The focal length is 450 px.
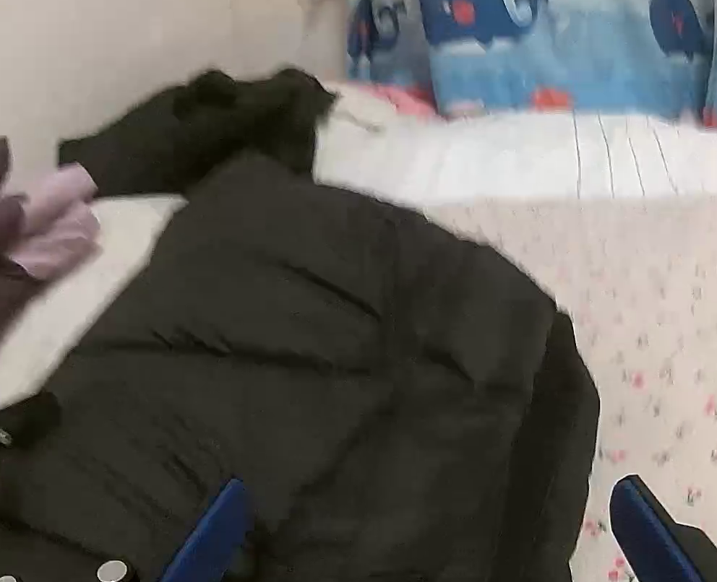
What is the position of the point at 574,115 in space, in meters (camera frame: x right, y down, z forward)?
(0.440, -0.391, 0.817)

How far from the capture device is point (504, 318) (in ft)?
0.595

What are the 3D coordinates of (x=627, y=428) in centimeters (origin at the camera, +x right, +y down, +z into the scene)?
(18.3, 9.1, 25.3)

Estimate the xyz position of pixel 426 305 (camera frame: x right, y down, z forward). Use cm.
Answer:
(3.0, 0.6, 19.2)

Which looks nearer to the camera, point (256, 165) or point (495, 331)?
point (495, 331)

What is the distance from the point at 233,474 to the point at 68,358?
0.147 m

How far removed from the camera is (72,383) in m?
0.183

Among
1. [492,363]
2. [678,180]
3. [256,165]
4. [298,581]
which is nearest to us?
[298,581]

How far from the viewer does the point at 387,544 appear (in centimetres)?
12.9

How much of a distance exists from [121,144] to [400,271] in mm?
727

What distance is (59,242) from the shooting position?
1.445 feet

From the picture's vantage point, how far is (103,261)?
1.699ft

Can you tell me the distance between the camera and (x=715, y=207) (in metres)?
0.476

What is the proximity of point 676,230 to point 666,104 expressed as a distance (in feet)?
1.913

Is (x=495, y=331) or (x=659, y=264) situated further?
(x=659, y=264)

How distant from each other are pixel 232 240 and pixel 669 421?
30.6cm

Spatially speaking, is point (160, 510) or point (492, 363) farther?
point (492, 363)

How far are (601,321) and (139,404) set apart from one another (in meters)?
0.367

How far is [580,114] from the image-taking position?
2.695 ft

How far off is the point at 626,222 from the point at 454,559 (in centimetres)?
51.3

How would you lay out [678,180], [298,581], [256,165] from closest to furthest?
[298,581] → [256,165] → [678,180]

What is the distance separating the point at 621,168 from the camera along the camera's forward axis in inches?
23.98

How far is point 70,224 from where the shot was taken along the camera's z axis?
456 mm
